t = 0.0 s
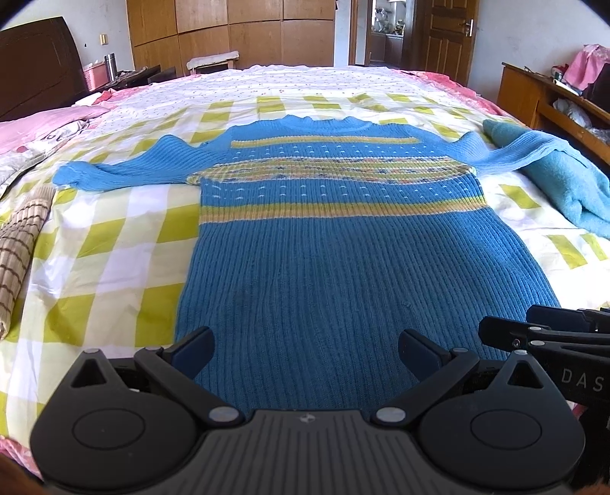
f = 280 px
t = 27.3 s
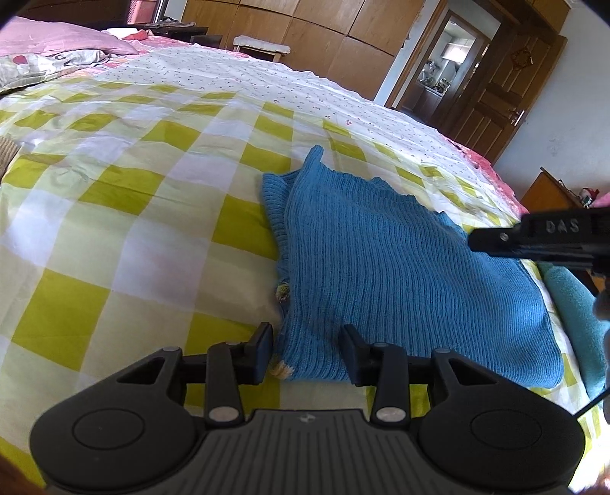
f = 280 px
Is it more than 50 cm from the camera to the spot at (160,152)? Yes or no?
No
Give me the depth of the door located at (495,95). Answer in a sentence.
I'd estimate 193.6 cm.
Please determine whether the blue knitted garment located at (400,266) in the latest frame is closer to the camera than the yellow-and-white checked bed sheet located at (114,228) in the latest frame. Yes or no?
No
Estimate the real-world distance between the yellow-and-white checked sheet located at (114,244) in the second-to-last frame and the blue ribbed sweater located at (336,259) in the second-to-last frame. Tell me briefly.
approx 23.0 cm
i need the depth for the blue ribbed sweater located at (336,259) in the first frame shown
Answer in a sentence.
It's roughly 22.8 cm from the lens.
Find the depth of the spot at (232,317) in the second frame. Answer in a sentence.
It's about 16.3 cm away.
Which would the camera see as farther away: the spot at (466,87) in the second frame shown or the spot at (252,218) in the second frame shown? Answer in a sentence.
I think the spot at (466,87) in the second frame shown.
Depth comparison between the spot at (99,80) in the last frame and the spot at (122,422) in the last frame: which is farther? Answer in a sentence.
The spot at (99,80) in the last frame is the farther one.
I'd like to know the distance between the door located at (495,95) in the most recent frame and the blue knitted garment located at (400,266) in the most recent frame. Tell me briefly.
approx 296.6 cm
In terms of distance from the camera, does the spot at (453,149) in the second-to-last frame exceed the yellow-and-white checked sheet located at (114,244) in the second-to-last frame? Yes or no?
Yes
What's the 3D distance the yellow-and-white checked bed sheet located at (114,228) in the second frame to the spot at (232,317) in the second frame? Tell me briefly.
Straight line: 10.2 cm.
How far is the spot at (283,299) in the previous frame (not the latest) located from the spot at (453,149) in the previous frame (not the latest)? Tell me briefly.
Estimated: 33.6 cm.
